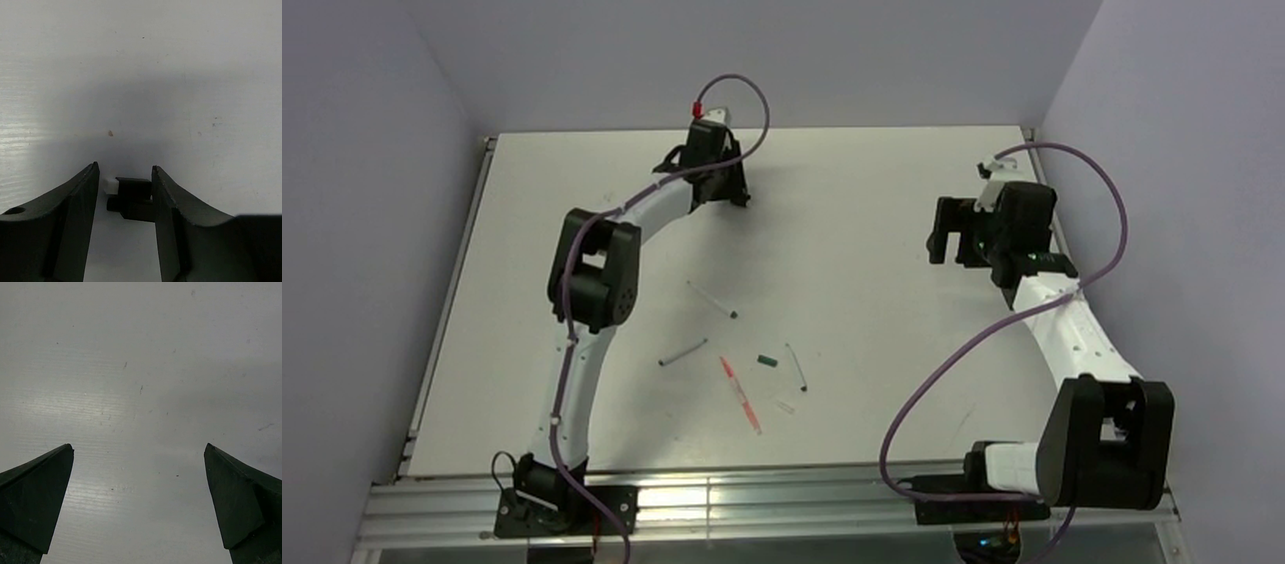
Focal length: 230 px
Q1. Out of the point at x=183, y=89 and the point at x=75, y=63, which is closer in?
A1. Should be the point at x=75, y=63.

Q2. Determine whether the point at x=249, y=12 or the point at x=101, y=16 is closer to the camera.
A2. The point at x=101, y=16 is in front.

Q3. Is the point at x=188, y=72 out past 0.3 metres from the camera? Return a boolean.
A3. false

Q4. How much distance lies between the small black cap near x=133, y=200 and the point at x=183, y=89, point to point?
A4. Somewhere around 0.085 metres.

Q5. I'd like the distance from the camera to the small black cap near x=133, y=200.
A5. Around 0.148 metres.

